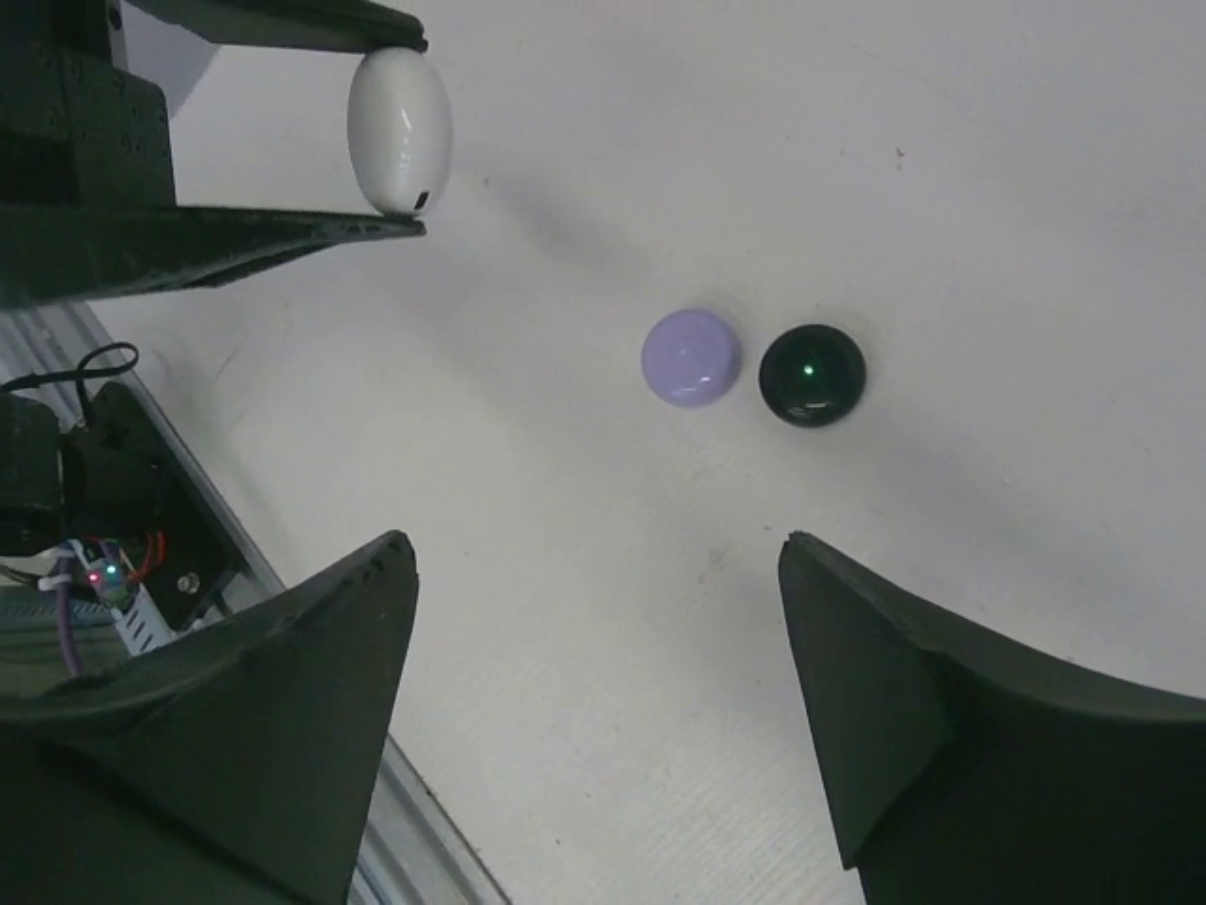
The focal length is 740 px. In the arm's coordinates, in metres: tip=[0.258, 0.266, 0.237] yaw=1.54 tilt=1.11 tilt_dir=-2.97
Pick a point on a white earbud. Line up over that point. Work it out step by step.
White earbud: pixel (400, 112)
Where the gripper would land: (776, 574)
Gap right in the picture ≈ -0.068 m
Gap up in the picture ≈ 0.126 m
Picture right, in the arm's axes = (cos(yaw), sin(yaw)) = (cos(1.54), sin(1.54)) = (0.031, 1.000)
Picture up, in the arm's axes = (-sin(yaw), cos(yaw)) = (-1.000, 0.031)
Move = gap right * picture right + gap up * picture up = -0.068 * (0.031, 1.000) + 0.126 * (-1.000, 0.031) = (-0.128, -0.064) m
Goal = tip + move = (0.258, 0.266) + (-0.128, -0.064) = (0.130, 0.202) m
Length of the move = sqrt((-0.128)^2 + (-0.064)^2) = 0.143 m
Lined up already (within 0.02 m)? 0.143 >= 0.02, so no
